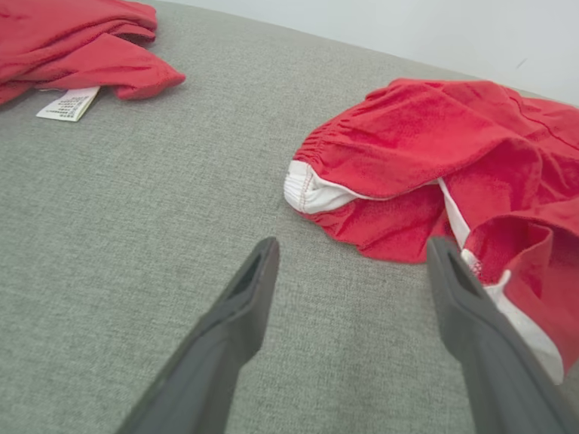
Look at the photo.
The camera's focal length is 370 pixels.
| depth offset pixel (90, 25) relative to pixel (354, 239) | 4.0 inches |
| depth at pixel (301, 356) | 6.2 inches |
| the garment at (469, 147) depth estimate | 6.6 inches |
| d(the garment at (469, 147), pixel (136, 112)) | 8.3 inches |
